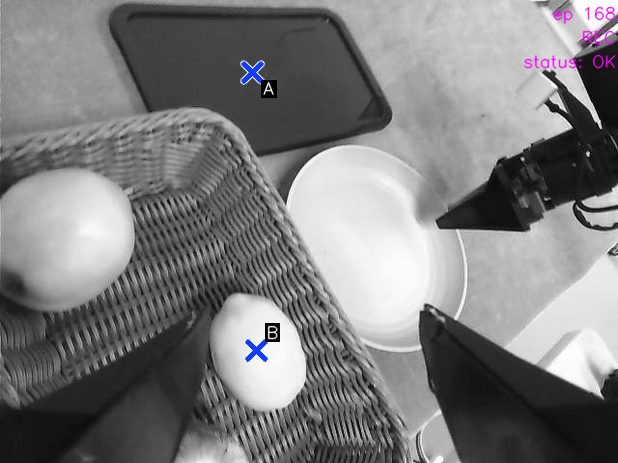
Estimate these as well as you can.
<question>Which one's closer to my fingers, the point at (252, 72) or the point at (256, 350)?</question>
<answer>point at (256, 350)</answer>
